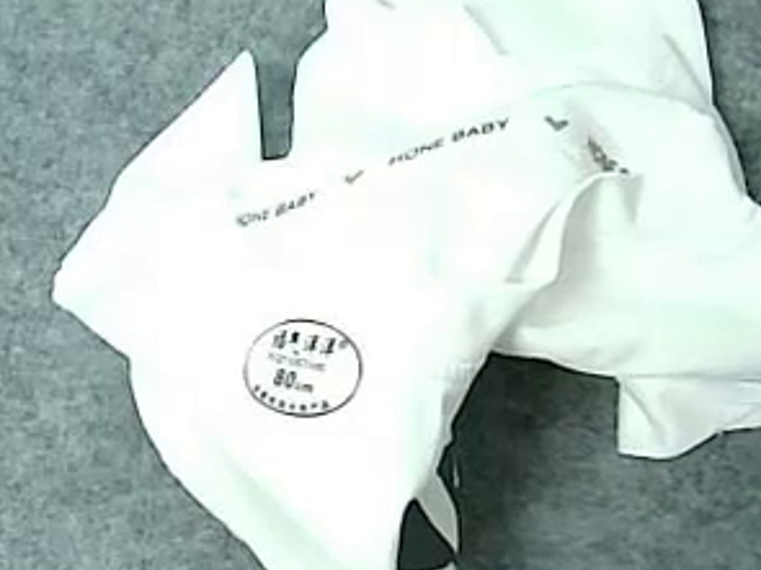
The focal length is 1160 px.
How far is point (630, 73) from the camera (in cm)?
29.8
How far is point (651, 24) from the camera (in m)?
0.31
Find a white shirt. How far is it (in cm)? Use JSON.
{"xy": [439, 254], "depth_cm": 25.4}
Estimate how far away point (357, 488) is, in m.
0.24
